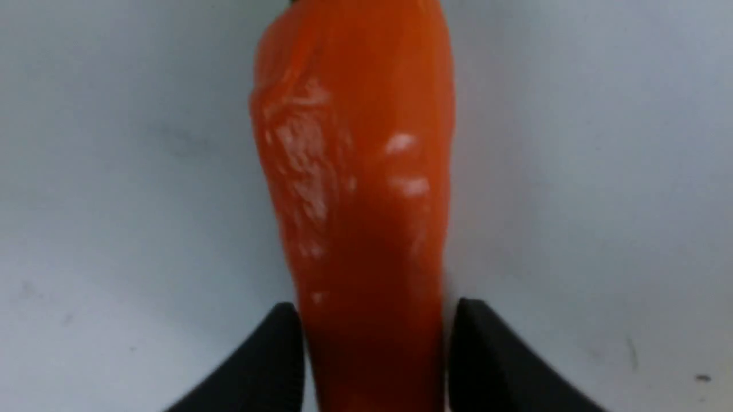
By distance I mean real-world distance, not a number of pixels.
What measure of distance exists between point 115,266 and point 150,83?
0.149 feet

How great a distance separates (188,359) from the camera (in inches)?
4.97

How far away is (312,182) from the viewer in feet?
0.323

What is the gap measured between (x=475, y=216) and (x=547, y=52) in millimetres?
41

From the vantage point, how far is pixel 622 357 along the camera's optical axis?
0.116 meters

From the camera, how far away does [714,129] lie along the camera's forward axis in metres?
0.115

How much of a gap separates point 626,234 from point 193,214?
0.100 m

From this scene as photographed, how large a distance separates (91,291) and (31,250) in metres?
0.018

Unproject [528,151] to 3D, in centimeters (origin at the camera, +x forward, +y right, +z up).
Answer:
(11.8, 3.6, 1.4)

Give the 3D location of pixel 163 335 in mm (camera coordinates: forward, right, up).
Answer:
(127, -50, -30)

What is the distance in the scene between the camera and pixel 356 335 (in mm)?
107

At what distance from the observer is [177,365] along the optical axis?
0.415ft

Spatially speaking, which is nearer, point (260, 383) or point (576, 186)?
point (260, 383)

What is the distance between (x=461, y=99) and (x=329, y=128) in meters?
0.039

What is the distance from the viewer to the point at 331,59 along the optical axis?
9.5 cm

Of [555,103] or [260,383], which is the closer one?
[260,383]

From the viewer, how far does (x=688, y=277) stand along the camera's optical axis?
114mm

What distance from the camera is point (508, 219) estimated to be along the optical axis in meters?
0.119

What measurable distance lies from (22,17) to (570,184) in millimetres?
137

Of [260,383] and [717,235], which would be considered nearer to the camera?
[260,383]

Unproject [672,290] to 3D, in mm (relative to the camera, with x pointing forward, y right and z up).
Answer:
(115, 67, -17)
